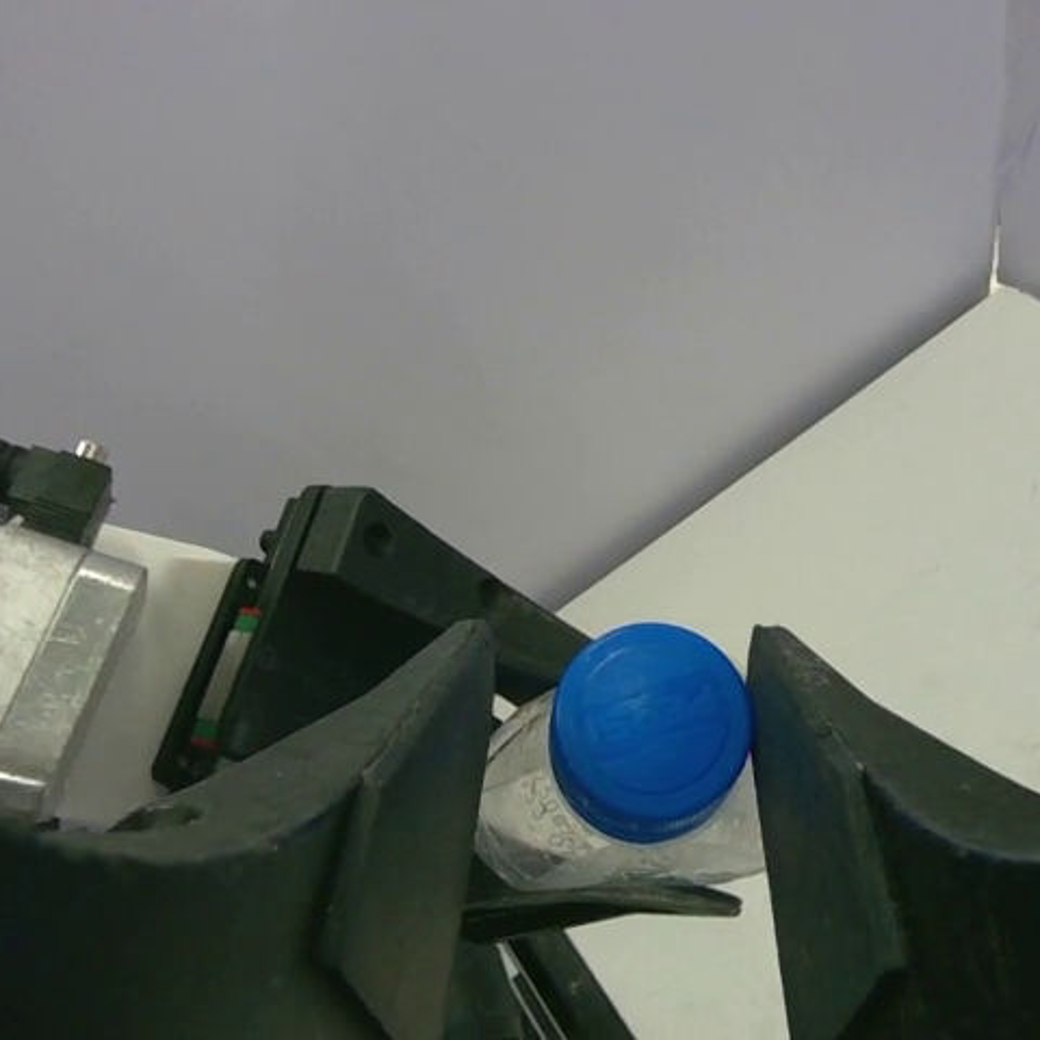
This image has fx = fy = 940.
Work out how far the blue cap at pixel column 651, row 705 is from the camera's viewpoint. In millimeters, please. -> Estimated at 131 millimeters.
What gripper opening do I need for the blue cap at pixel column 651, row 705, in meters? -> I'd put it at 0.028 meters.
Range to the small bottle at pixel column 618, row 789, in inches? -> Somewhere near 5.1 inches.
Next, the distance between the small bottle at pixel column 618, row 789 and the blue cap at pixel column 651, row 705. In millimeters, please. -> Around 12 millimeters, point to point.
